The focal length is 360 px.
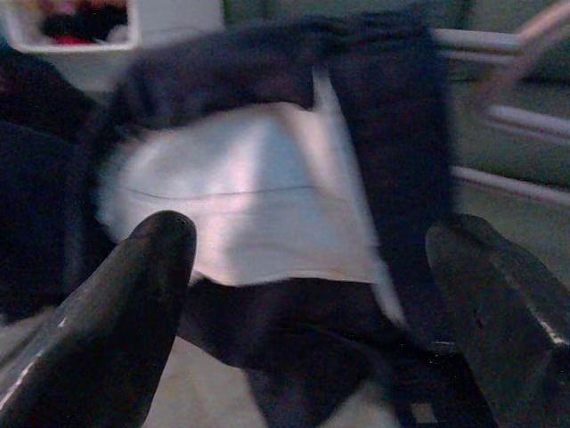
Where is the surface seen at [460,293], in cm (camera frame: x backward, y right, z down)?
(-8.2, 3.9, 1.9)

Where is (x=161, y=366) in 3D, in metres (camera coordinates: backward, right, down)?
(-0.074, -0.027, 0.032)

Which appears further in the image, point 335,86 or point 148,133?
point 148,133

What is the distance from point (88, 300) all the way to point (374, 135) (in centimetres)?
10.1

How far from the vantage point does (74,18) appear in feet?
2.636

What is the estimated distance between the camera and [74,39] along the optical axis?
82.9 centimetres

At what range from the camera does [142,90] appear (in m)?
0.160

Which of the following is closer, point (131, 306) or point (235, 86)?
point (131, 306)

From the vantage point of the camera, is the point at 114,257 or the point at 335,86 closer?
the point at 114,257

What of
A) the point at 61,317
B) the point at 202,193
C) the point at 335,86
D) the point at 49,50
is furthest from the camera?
the point at 49,50

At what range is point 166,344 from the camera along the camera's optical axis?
0.077m

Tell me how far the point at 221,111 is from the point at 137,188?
6.9 cm

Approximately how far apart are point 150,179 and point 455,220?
14.5cm

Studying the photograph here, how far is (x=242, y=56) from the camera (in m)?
0.132

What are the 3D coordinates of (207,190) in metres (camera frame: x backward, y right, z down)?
(-0.162, -0.037, -0.010)

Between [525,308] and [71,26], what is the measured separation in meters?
1.025

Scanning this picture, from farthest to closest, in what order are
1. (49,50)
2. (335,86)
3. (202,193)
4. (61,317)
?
(49,50)
(202,193)
(335,86)
(61,317)

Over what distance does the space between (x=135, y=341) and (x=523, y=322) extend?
6.8 centimetres

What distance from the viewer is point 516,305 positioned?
6.3cm

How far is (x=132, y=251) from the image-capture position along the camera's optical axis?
0.239 ft

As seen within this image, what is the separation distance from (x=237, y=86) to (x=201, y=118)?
2.5cm

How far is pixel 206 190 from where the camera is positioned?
16.3 centimetres

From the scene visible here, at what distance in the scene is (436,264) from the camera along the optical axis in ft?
0.307
